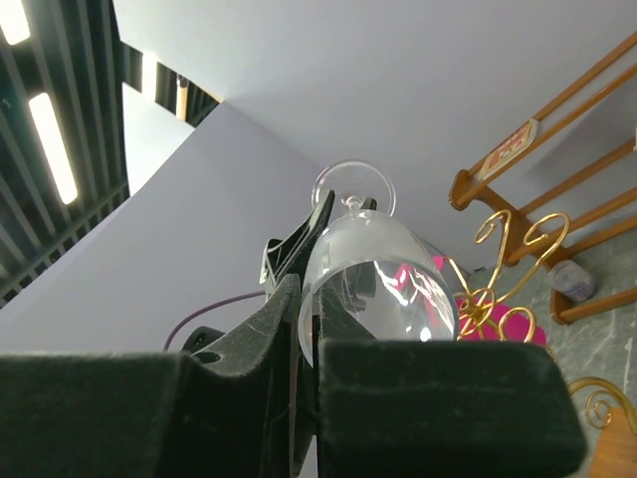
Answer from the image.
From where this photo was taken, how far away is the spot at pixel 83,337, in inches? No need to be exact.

32 in.

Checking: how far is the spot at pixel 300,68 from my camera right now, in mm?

896 mm.

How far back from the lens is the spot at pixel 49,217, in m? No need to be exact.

3.02 m.

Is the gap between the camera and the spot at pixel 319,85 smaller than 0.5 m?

Nope.

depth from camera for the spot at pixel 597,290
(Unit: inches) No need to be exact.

28 in.

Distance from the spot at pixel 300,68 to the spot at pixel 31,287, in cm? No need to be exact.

75 cm.

